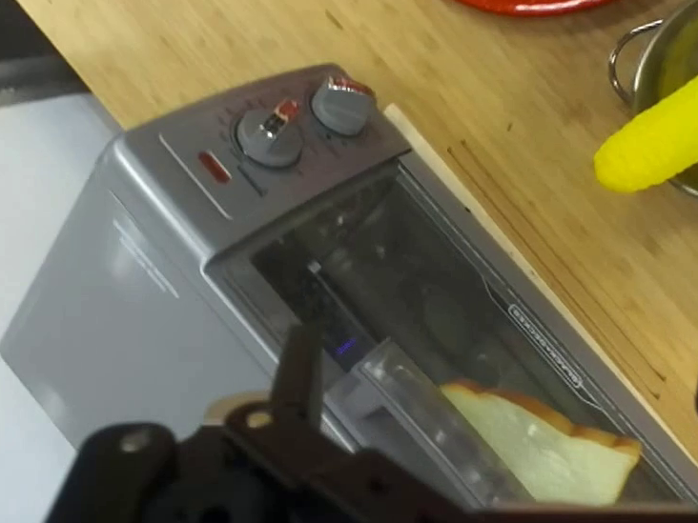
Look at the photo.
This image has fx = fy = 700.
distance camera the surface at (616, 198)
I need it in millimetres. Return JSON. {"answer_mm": 454}
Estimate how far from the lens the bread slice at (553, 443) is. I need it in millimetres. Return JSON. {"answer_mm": 411}
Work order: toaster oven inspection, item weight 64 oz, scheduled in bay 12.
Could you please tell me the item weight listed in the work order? The listed item weight is 64 oz.
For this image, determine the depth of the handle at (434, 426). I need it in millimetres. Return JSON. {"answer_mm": 274}
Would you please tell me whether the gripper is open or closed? It's hard to tell from this view.
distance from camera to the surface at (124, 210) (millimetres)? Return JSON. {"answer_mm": 360}
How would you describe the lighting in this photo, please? Fairly bright, with some reflections.
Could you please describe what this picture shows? A dark gripper is next to a gray toaster oven on a wooden surface, with a slice of bread by the oven door and a yellow object near a metal pot at the right.
